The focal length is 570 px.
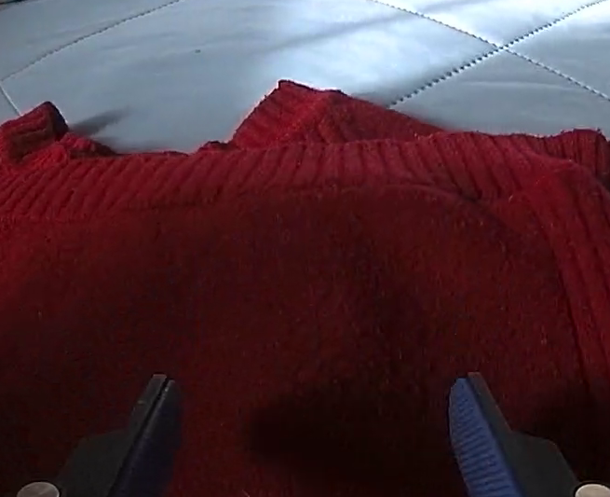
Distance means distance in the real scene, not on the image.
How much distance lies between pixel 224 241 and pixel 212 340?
0.034 m

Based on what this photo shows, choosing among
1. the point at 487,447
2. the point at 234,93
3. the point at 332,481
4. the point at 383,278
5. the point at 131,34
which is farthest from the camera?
the point at 131,34

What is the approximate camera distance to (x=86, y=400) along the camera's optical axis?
148 millimetres

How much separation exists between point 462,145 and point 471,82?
0.395 feet

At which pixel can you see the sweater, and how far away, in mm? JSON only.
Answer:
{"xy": [310, 281], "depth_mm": 161}

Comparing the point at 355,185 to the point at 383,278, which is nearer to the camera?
the point at 383,278

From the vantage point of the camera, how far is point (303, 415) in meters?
0.138

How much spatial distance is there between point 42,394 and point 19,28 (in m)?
0.447

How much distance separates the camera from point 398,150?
19.8 cm

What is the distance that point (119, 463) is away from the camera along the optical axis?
0.276ft

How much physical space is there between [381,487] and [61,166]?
0.184 m

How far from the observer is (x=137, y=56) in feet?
1.193

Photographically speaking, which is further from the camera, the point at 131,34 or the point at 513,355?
the point at 131,34

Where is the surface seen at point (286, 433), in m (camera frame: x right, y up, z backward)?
(-0.005, -0.045, -0.136)

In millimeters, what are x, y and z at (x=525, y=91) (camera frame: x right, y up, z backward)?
(118, 84, -285)

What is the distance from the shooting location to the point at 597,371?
0.132m

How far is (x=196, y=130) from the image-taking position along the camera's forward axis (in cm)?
28.9

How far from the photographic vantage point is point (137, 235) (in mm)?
184
